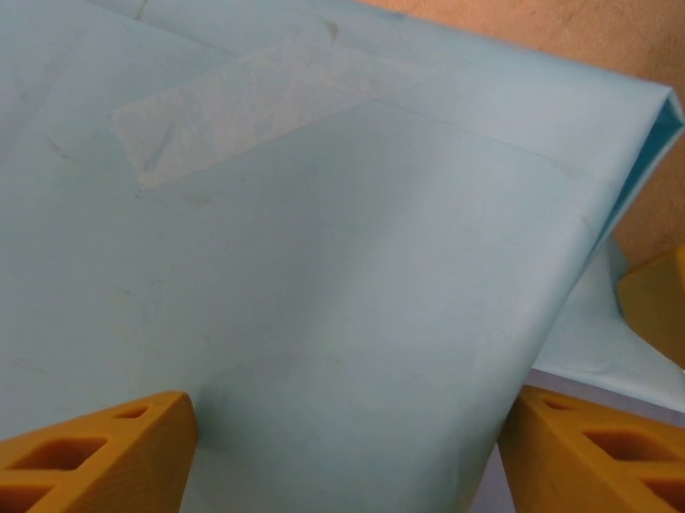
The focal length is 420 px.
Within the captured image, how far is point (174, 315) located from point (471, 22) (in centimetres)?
13.3

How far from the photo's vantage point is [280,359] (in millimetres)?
87

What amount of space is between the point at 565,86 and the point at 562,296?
38 millimetres

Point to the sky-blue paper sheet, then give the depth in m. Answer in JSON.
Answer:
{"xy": [321, 267], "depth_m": 0.086}

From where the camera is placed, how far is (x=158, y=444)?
7.7 centimetres

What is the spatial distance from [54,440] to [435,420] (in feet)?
0.221

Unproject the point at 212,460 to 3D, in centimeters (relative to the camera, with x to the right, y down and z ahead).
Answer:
(-2.8, 4.6, 9.2)

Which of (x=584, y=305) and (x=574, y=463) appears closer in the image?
(x=574, y=463)

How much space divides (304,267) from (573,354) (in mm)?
100

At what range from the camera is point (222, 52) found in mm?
91

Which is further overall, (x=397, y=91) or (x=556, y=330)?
(x=556, y=330)

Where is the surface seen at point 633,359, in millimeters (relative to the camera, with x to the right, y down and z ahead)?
(92, 33, 129)

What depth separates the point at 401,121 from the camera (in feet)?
0.272

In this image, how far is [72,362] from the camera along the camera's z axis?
0.318ft

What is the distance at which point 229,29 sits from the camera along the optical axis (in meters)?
0.091

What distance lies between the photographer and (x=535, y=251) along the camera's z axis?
2.95 inches

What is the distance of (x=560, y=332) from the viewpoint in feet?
0.441

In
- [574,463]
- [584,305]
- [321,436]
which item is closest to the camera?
[574,463]
